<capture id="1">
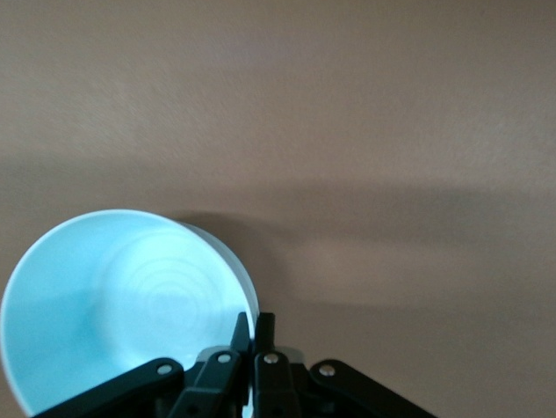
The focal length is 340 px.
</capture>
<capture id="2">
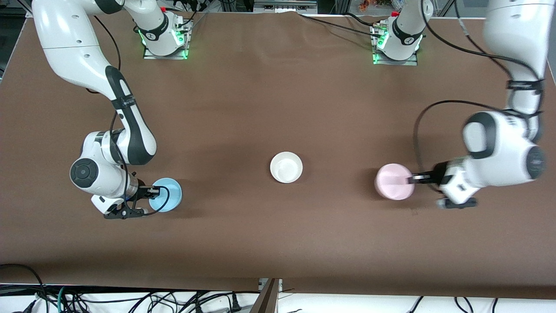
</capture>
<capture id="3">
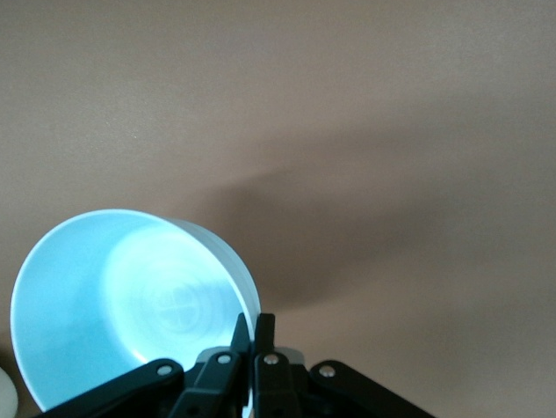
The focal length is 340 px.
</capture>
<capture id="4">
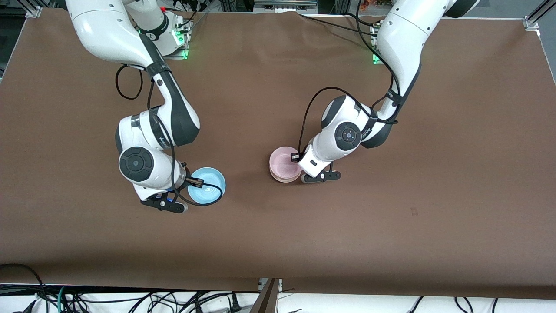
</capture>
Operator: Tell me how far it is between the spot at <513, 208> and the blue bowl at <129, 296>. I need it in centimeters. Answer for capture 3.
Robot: 30.9
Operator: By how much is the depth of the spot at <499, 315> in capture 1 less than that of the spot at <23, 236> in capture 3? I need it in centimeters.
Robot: 10.1
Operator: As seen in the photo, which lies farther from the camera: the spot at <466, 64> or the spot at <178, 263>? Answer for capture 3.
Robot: spot at <466, 64>
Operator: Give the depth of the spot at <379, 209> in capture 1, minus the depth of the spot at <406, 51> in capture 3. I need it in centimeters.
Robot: -8.1
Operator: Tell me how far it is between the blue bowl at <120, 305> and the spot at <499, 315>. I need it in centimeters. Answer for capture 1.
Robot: 20.9
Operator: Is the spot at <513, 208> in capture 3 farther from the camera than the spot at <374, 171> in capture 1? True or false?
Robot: True.
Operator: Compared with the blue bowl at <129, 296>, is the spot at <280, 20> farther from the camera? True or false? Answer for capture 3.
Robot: True.
